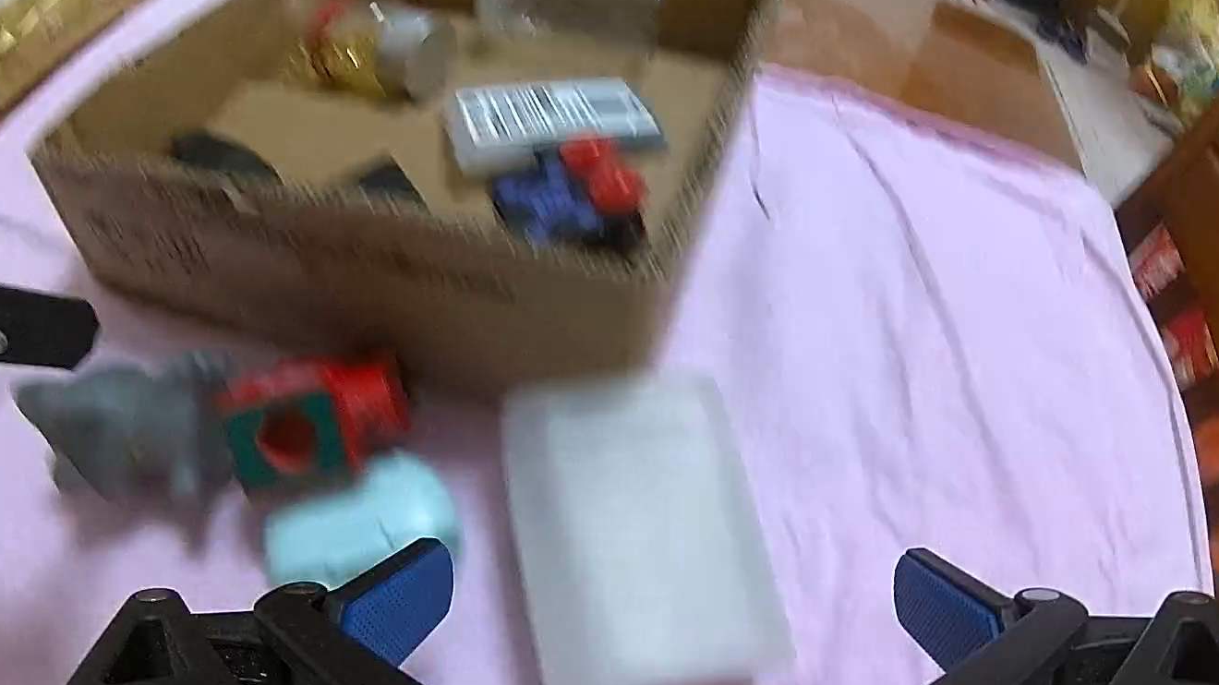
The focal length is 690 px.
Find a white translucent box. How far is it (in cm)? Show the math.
Position in the image: (640, 534)
Edges: (518, 560), (757, 510)
Size in the image = √((757 - 518)² + (560 - 510)²) = 244 px
Actual size ≈ 6.3 cm
Distance = focal length × actual size / size in the image = 690 × 6.3 / 244 = 17.8 cm
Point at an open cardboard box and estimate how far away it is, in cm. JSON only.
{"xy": [349, 294], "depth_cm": 18.3}
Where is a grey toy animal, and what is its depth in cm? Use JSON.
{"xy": [118, 427], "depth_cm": 15.1}
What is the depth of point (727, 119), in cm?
20.3
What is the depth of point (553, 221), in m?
0.212
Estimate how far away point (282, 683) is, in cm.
7.9
